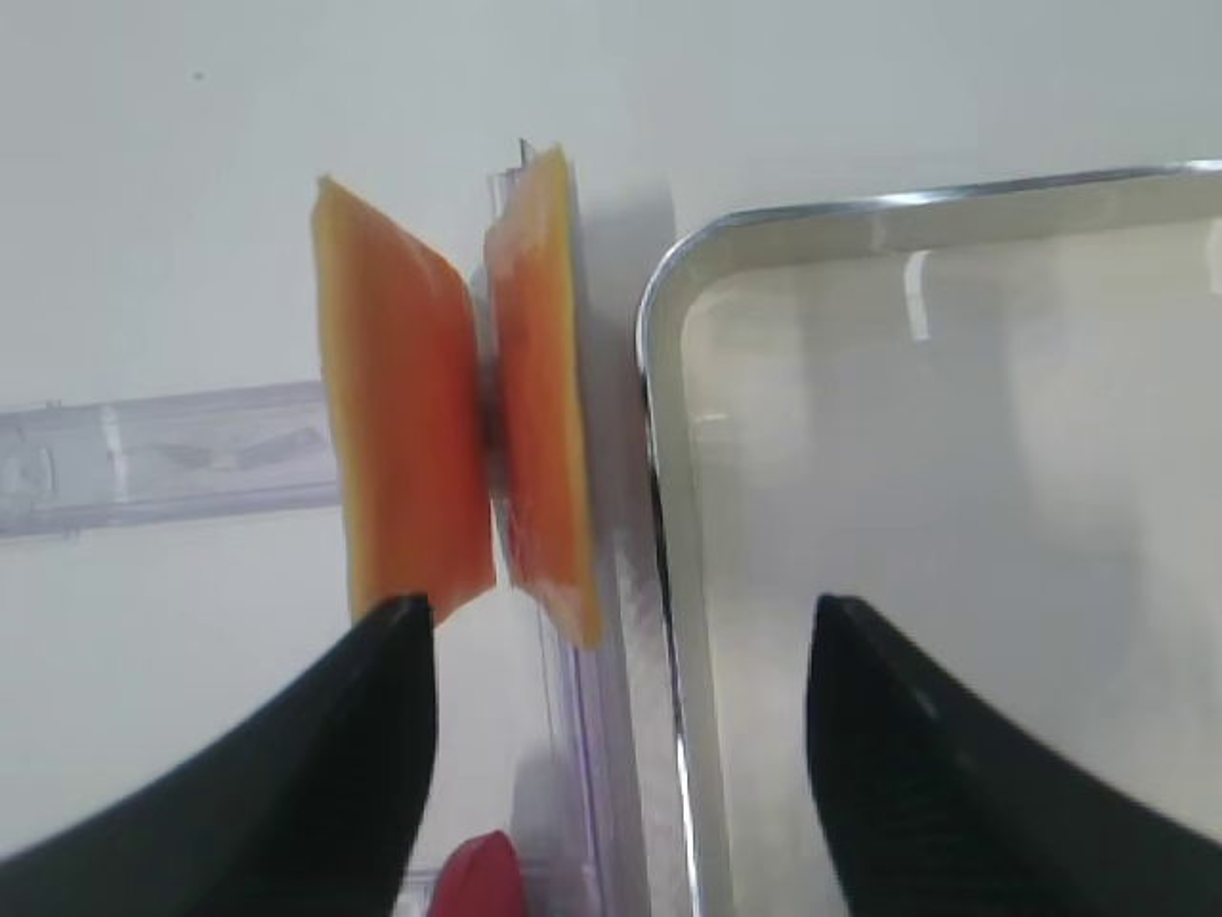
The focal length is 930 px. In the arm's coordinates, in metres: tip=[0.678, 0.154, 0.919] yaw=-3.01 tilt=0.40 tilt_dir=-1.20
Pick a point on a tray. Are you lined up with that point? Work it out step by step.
Tray: pixel (669, 575)
Spot straight below the gripper: (661, 530)
Gap right in the image ≈ 0.002 m
Gap up in the image ≈ -0.012 m
Image right, in the arm's axes = (cos(yaw), sin(yaw)) = (cos(-3.01), sin(-3.01)) = (-0.991, -0.131)
Image up, in the arm's axes = (-sin(yaw), cos(yaw)) = (0.131, -0.991)
Move = gap right × image right + gap up × image up = 0.002 × (-0.991, -0.131) + (-0.012) × (0.131, -0.991) = (-0.004, 0.012) m
Goal = tip + move = (0.678, 0.154) + (-0.004, 0.012) = (0.674, 0.166) m
Distance to move = √((-0.004)² + 0.012²) = 0.013 m
Lined up (within 0.02 m)? 0.013 < 0.02, so yes
